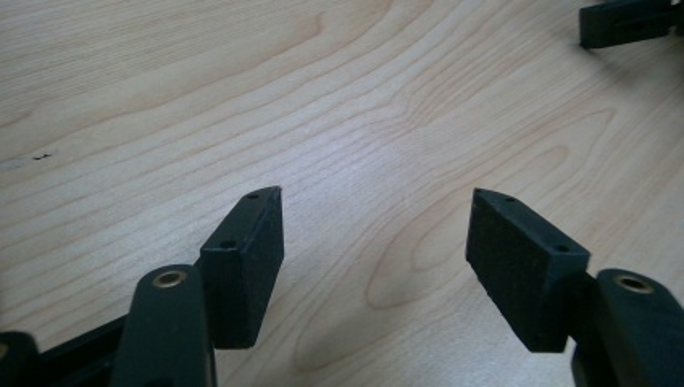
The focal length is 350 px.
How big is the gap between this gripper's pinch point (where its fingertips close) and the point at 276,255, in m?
0.033

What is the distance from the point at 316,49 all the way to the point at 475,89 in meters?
0.081

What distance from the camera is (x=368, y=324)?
0.115 meters

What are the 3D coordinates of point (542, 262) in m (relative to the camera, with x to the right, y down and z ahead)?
(0.040, 0.014, 0.070)

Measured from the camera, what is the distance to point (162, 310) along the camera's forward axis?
58 mm

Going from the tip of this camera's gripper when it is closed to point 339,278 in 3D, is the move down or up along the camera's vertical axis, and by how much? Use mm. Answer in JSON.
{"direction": "down", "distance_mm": 21}

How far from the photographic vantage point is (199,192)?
0.412ft

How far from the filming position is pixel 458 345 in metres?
0.117

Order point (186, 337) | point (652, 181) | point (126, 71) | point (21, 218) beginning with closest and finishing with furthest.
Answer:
point (186, 337), point (21, 218), point (126, 71), point (652, 181)

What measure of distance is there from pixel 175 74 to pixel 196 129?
1.21 inches

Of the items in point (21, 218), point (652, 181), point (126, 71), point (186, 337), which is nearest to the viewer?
point (186, 337)

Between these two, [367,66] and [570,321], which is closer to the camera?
[570,321]

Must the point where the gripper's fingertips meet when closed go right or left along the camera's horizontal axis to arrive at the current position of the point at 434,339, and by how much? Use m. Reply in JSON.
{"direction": "right", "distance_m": 0.021}

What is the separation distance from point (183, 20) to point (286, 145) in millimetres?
85

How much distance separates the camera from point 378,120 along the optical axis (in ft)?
0.511

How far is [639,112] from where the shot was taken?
19.2cm

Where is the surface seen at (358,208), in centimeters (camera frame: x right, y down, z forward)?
(0.6, 0.6, 13.3)

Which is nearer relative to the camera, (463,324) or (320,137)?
(463,324)

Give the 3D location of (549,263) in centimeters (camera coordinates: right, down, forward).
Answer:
(4.1, 1.4, 6.8)

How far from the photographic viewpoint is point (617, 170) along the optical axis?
168mm

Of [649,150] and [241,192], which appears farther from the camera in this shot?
[649,150]

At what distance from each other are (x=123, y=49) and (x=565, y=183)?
0.204m

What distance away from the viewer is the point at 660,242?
153 millimetres

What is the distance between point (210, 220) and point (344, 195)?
1.94 inches

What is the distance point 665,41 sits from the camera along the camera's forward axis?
0.232 metres

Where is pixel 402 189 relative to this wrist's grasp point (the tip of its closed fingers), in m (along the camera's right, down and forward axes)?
(0.015, -0.009, 0.027)
